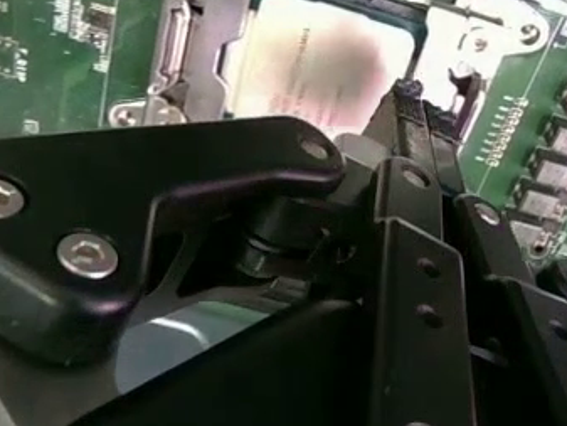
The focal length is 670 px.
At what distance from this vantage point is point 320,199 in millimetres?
109

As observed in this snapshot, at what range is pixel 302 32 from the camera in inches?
6.26

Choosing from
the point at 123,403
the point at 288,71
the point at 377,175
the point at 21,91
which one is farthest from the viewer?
the point at 21,91

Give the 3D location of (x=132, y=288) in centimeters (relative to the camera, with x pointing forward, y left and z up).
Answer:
(7.3, 1.6, -0.8)

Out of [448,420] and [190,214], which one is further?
[190,214]

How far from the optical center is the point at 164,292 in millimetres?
99

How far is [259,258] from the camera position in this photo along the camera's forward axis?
0.11 meters

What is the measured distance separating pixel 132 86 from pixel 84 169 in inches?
4.02

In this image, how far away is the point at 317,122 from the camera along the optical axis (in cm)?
17.2

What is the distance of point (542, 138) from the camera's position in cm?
17.6

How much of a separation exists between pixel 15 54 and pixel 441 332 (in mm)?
146

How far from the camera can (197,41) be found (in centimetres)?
16.6

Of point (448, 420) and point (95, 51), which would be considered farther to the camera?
point (95, 51)

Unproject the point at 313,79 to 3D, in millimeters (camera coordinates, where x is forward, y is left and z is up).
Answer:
(165, -8, 33)

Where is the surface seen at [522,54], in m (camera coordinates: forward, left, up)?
(0.163, -0.061, 0.040)

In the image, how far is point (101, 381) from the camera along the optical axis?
75mm

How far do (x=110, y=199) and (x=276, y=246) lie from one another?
1.30 inches

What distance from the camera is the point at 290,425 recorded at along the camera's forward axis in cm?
7.0

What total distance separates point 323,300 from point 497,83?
0.10m

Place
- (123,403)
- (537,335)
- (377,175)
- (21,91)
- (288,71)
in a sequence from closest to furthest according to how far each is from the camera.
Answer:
(123,403) < (537,335) < (377,175) < (288,71) < (21,91)

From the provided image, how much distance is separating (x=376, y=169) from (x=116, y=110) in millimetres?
93

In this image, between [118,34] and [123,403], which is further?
[118,34]

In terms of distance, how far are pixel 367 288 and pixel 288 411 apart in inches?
0.90
